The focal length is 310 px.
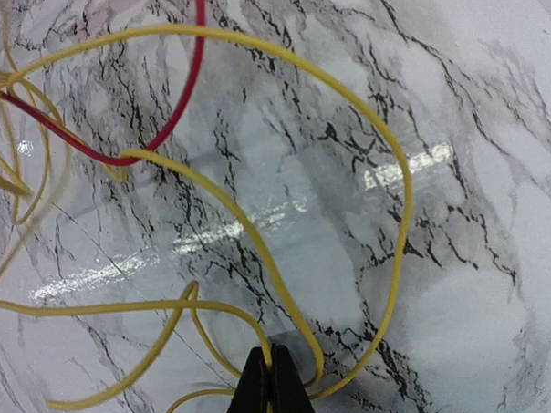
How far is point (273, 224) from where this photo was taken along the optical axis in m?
0.09

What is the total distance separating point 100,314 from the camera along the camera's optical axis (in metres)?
0.11

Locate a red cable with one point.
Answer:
[181,108]

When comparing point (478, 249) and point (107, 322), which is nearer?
point (478, 249)

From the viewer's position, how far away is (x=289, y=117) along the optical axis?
92 mm

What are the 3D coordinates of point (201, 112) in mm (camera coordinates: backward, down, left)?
(-98, -31, 24)

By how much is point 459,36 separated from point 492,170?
45 mm

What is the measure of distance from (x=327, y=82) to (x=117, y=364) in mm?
133

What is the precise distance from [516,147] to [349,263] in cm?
6.7

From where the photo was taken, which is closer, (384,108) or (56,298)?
(384,108)

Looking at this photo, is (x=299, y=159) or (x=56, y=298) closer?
(x=299, y=159)

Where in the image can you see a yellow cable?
(256,242)

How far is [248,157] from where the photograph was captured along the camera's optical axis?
0.10 m

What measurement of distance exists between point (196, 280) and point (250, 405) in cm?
4.8

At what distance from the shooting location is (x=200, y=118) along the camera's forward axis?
9.8cm

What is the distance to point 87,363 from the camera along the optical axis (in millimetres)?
113

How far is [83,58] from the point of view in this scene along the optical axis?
4.22 inches

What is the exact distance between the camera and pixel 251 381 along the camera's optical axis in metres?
0.07

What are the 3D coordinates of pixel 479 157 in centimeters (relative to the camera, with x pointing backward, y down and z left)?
(-8.2, -1.5, -6.3)
